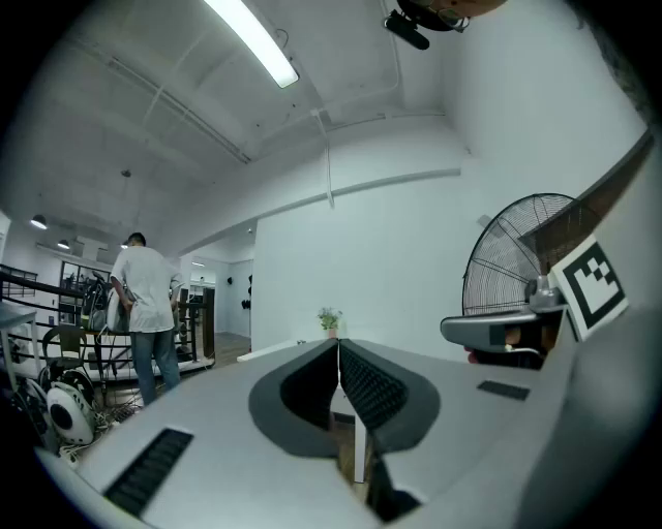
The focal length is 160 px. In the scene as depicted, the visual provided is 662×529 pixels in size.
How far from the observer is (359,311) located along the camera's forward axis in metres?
1.190

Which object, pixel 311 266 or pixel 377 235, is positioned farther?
pixel 311 266

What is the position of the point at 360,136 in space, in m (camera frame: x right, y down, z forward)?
(0.307, -1.458, 1.485)

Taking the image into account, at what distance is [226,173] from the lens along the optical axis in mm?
2444

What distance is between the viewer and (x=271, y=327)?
1469 millimetres

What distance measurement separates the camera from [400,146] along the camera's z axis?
4.197 feet

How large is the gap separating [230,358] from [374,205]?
3487 millimetres

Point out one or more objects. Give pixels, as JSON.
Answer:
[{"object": "ceiling strip light", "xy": [254, 42]}]

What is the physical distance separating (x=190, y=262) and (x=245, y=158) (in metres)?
3.247

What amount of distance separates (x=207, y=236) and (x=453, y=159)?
11.566ft

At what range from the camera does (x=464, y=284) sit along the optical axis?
56.4cm

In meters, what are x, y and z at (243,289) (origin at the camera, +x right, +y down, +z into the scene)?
(-2.768, 0.800, 4.392)

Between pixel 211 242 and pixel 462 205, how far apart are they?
3643 millimetres

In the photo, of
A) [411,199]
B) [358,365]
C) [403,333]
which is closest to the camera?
[358,365]

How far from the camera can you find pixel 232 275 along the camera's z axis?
15.465 feet

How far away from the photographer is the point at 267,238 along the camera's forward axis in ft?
5.643

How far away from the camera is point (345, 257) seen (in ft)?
4.336

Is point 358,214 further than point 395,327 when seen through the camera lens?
Yes
